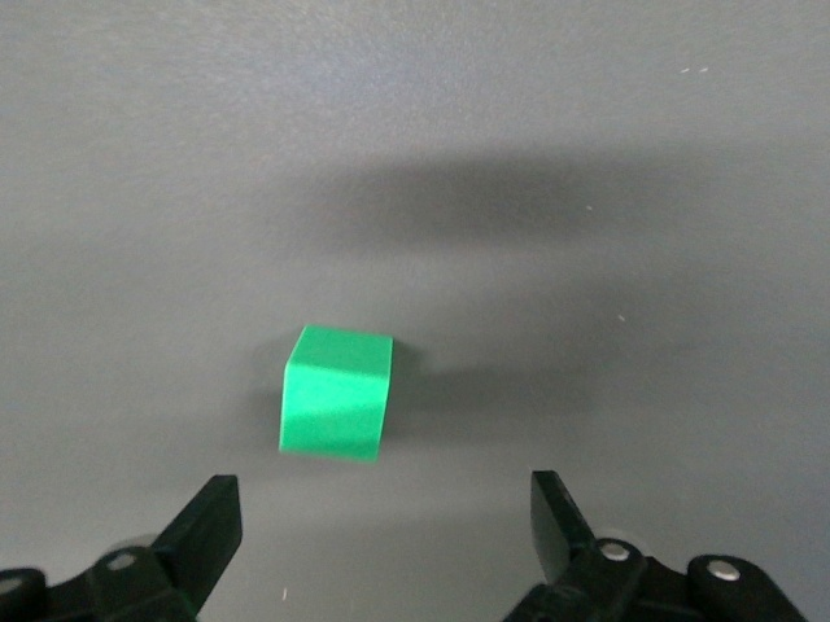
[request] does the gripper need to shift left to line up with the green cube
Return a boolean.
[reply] True
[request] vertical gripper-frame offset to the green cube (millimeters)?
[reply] Up 36 mm
